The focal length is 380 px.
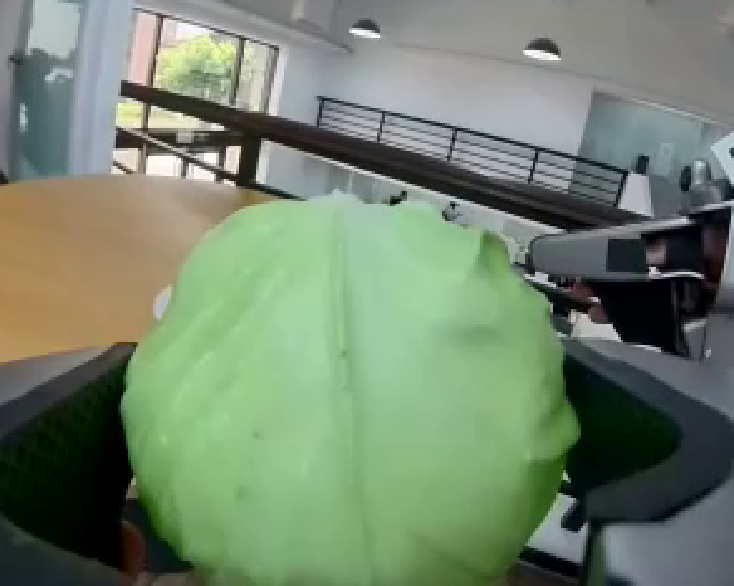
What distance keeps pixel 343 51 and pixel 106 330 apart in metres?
7.194

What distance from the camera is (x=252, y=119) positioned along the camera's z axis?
42.36 inches

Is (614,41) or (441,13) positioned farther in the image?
(441,13)

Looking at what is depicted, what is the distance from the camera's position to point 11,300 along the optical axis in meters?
0.421

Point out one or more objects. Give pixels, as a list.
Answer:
- cabbage (350, 413)

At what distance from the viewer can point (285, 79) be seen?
6.146m

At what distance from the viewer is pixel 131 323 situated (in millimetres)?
475

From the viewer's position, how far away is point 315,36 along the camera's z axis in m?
5.656

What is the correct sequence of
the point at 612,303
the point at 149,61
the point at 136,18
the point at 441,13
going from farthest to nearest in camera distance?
1. the point at 441,13
2. the point at 149,61
3. the point at 136,18
4. the point at 612,303

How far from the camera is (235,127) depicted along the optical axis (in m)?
1.123

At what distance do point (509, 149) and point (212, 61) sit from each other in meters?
5.383

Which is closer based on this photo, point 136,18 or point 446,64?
point 136,18

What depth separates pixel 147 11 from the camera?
374.1 cm

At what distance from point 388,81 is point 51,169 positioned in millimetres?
6117

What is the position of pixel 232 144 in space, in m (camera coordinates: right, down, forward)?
(-2.426, -2.542, 6.122)

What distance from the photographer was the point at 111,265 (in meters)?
0.574

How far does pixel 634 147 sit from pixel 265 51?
22.585ft

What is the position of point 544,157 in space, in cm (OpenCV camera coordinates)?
(306.1, -214.6, 583.5)
